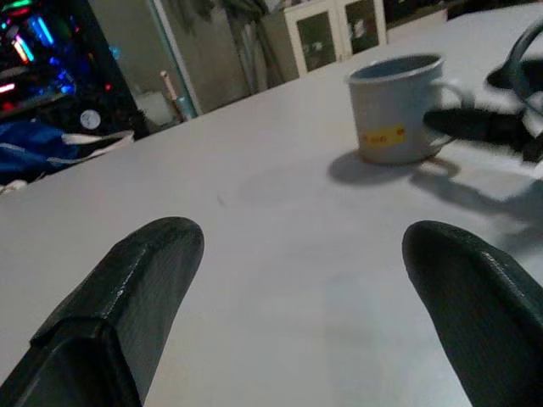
1. Is the spot at (24, 176) nearer the camera than the spot at (283, 177) is? Answer yes or no.
no
2. How far away does the spot at (481, 134) sit from the point where this was shot? Give it in millimeters. A rough figure will do.
240 mm
3. How far is the spot at (141, 380) from me, looking through this camera? Give it in millimeters. A rough figure will do.
67 mm
4. Camera-to-spot at (290, 340) range? Give it in millimeters. A rough figure will do.
174 mm
5. please estimate depth for the spot at (480, 125)
Give it in millimeters. A rough figure will do.
239 mm
6. Report the depth value at the spot at (445, 153). Give it in millimeters. A rough figure will do.
299 mm
7. Could you tell me how far apart the spot at (24, 176) and the spot at (481, 134) really are? Give it in millimeters. A rough figure will do.
915 mm
